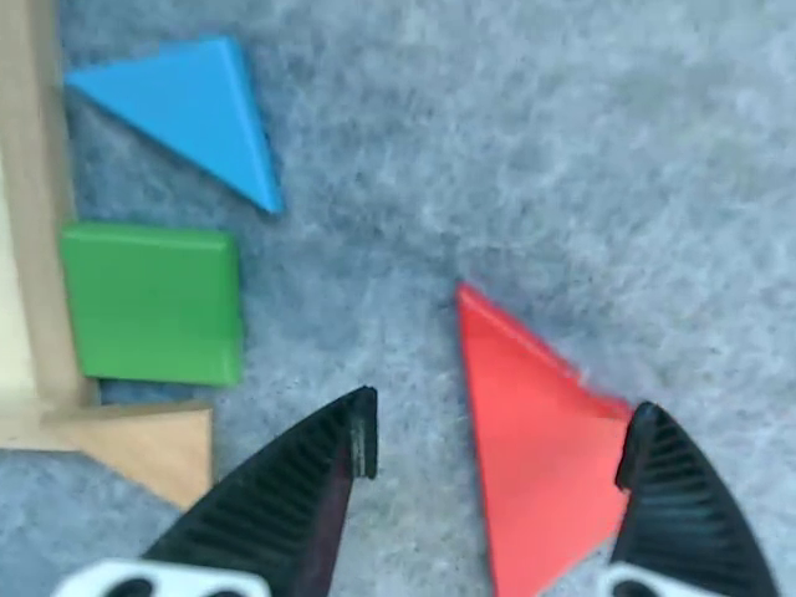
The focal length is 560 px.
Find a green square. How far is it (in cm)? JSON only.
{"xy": [152, 300], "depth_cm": 12.7}
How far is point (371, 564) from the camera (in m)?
0.158
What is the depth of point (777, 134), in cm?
11.7
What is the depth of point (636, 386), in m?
0.138
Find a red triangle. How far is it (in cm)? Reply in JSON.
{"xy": [535, 437], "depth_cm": 14.2}
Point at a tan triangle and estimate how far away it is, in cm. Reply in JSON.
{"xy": [144, 448], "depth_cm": 13.9}
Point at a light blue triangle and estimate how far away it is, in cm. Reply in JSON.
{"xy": [187, 107], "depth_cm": 11.3}
